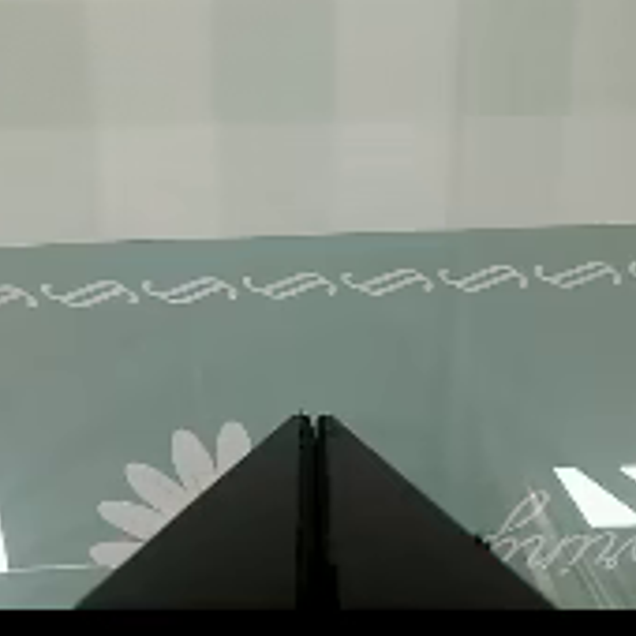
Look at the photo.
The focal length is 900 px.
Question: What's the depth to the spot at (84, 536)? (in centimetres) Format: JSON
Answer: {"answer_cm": 35.3}

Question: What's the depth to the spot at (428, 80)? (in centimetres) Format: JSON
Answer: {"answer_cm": 29.7}

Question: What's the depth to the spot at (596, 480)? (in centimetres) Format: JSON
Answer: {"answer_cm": 36.0}

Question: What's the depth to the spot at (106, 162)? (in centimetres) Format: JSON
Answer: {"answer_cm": 29.9}

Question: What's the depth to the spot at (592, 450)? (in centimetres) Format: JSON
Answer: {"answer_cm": 35.5}

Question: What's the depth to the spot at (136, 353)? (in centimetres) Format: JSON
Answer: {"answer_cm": 32.5}

